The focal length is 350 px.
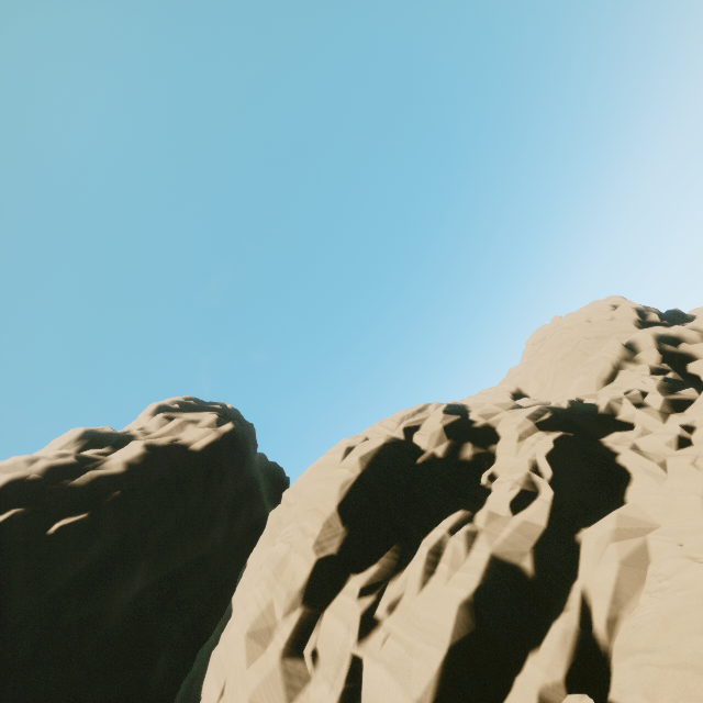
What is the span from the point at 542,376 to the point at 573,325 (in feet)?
18.1

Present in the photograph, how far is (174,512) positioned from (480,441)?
21.0 metres

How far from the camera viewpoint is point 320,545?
11.8 metres

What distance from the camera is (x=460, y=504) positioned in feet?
44.7

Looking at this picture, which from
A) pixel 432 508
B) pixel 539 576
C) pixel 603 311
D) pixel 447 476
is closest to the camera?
pixel 539 576

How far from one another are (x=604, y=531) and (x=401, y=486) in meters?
6.81

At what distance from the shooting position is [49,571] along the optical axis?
61.7 ft

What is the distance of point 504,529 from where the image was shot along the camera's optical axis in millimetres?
11820

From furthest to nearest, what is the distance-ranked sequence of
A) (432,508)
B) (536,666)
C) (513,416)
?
(513,416) > (432,508) > (536,666)

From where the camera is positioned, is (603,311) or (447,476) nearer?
(447,476)

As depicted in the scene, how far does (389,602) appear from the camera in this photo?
1017 cm

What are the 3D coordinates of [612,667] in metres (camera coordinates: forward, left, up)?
(7.88, -5.85, -7.08)

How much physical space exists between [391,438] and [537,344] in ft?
93.7

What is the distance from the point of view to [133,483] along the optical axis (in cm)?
2511

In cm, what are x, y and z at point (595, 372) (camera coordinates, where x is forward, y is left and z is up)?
(2145, -1492, -131)

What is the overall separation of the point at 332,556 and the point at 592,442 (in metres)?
12.5

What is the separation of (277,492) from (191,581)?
90.5ft

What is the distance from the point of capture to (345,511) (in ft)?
42.2

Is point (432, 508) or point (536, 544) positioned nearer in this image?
point (536, 544)

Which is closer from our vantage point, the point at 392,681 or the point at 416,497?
the point at 392,681

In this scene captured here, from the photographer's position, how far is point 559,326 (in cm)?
3775

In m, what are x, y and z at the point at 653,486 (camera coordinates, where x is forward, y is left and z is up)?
(12.73, -10.92, -4.87)

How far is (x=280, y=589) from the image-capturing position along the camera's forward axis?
445 inches
